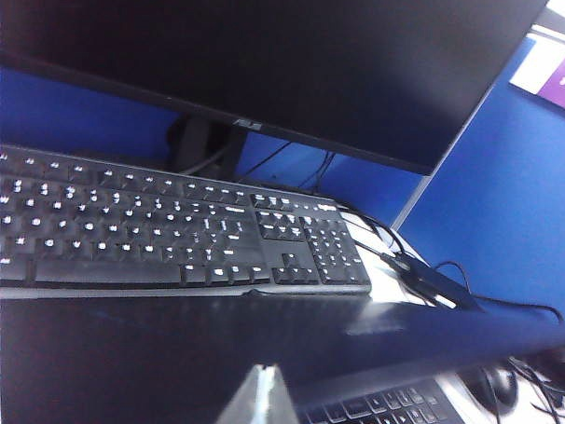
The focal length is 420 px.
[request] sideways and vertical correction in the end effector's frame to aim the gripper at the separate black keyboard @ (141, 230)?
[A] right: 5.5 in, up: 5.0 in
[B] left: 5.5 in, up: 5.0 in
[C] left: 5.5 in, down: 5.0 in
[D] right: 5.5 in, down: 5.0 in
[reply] [C]
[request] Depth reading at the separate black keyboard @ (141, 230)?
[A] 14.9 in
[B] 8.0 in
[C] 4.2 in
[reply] [A]
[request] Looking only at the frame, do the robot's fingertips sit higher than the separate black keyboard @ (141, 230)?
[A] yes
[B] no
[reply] [B]
